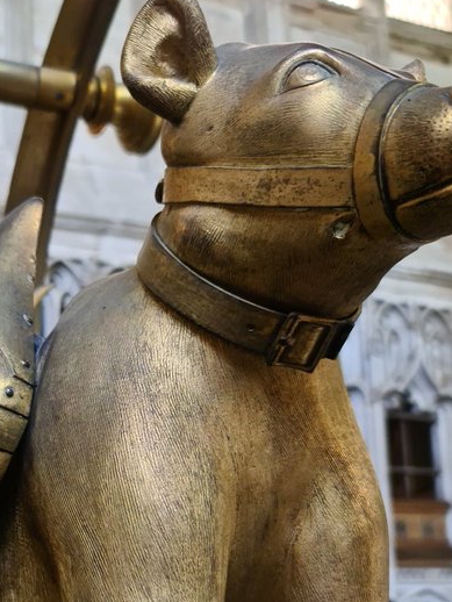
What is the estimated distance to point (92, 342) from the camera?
25.8 inches

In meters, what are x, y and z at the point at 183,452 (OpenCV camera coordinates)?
(-0.02, 0.09, 0.59)

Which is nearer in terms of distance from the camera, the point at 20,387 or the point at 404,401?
the point at 20,387

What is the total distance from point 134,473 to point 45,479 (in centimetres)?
7

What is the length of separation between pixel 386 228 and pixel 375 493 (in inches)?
7.2

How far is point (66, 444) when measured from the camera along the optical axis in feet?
2.02

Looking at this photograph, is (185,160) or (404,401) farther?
(404,401)

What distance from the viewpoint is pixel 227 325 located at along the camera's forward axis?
0.63m

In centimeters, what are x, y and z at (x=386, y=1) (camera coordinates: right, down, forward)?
(69, -131, 498)

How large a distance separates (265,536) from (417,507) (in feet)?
12.3

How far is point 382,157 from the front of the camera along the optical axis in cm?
60

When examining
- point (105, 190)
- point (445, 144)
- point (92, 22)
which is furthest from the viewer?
point (105, 190)

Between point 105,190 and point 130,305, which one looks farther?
point 105,190

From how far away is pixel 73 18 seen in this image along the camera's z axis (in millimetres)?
1078

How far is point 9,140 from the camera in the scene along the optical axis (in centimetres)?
365

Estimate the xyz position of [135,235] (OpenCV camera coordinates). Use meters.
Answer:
(-0.32, -0.23, 3.76)

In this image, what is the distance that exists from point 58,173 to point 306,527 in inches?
24.4

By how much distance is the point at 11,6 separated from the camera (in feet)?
12.7

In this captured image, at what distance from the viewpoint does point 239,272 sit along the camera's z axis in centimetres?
63

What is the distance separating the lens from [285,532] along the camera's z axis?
0.65 metres

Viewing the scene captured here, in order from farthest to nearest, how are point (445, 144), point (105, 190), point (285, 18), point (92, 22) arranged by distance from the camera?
point (285, 18) > point (105, 190) > point (92, 22) > point (445, 144)

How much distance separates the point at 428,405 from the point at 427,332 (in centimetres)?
29

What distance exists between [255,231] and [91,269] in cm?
305
